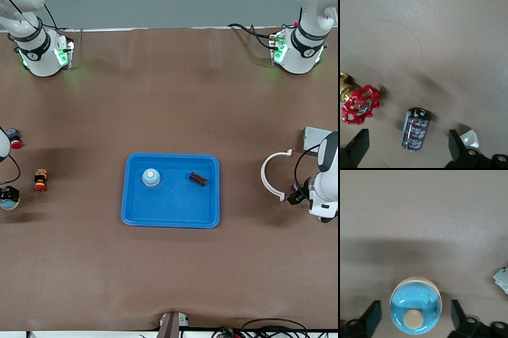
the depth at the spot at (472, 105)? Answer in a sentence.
The z-distance from the camera to the spot at (472, 105) is 6.5 in.

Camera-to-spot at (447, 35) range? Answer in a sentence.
The spot at (447, 35) sits 5.7 in from the camera.

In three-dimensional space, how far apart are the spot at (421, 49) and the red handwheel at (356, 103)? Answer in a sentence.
The Euclidean distance from the spot at (421, 49) to the red handwheel at (356, 103) measures 3.6 in.

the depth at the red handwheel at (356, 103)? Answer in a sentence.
In camera coordinates, the red handwheel at (356, 103) has a depth of 5.5 in.

